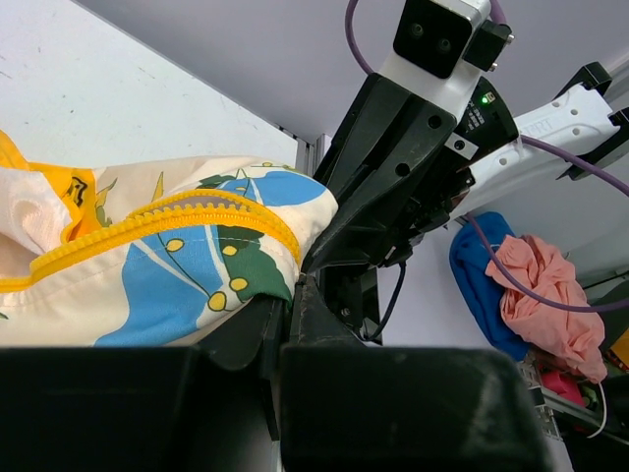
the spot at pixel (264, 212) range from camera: 5.8 inches
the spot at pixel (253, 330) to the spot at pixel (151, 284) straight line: 2.1 inches
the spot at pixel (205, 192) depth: 5.9 inches
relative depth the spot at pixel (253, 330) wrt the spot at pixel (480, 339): -25.0 inches
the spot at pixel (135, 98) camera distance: 19.8 inches
